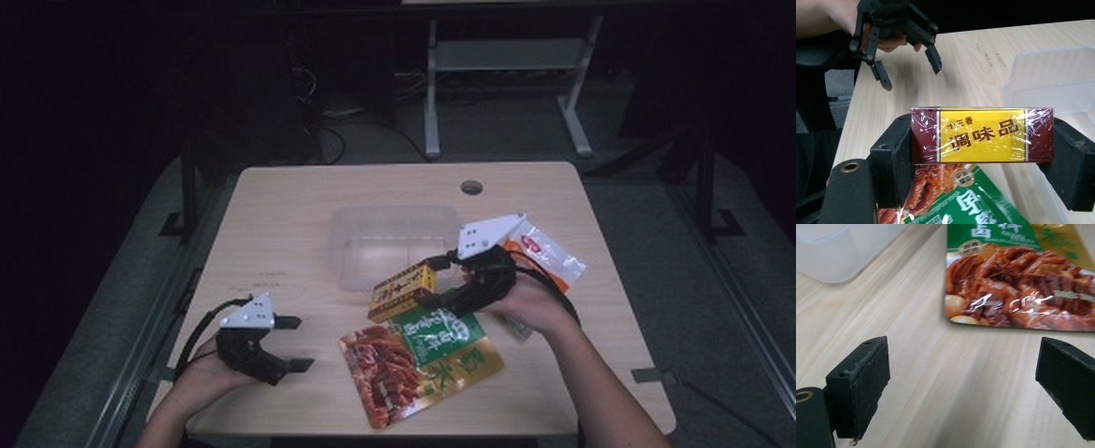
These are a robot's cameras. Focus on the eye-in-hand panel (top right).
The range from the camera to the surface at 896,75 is 40.1 centimeters.
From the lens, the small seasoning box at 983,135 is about 8.3 centimeters away.
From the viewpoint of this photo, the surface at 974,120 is 8.3 centimeters away.
